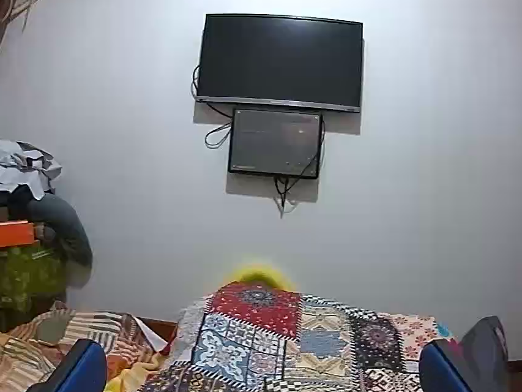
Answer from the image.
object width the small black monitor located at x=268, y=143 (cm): 39.2
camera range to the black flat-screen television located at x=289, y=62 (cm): 154.1
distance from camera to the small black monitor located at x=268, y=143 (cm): 159.8
